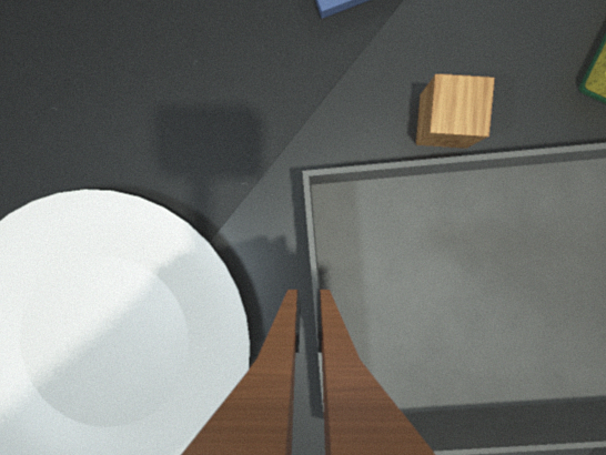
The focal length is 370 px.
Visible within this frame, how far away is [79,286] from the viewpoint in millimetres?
298

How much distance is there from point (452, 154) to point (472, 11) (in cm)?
10.8

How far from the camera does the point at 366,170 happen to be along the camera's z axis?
23.7cm

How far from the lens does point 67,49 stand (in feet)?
1.002

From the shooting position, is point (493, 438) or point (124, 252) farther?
point (124, 252)

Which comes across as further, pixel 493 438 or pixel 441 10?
pixel 441 10

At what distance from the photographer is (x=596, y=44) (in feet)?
0.923

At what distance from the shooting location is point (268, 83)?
0.297m

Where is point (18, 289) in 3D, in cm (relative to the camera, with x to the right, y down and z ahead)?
(-22.6, 4.9, 29.7)

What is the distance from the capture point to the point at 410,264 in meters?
0.286

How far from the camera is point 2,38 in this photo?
30.8 centimetres

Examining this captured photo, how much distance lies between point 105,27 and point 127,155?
0.338 ft

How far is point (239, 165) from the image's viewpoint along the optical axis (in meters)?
0.298

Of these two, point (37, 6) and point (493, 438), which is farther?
point (37, 6)

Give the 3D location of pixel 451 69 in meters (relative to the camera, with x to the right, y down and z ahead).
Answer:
(0.113, -0.120, 0.287)

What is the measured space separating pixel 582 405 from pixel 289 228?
0.257 metres

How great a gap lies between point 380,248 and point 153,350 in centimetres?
19.6
